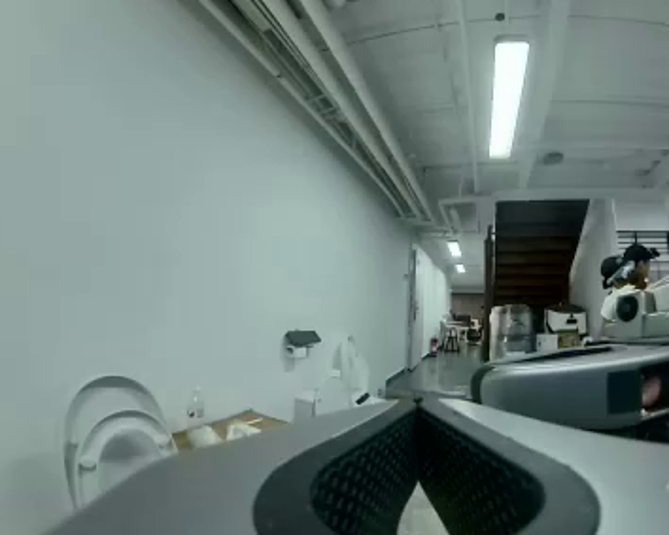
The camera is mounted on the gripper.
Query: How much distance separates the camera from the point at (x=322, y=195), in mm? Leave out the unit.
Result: 2149
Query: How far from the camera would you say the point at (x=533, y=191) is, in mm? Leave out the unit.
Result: 2681
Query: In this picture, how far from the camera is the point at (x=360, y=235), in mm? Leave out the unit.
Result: 2754
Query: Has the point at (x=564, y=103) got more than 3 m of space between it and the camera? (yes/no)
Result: no
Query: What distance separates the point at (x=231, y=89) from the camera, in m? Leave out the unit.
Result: 1.337
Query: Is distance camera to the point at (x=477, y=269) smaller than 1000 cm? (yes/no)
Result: yes
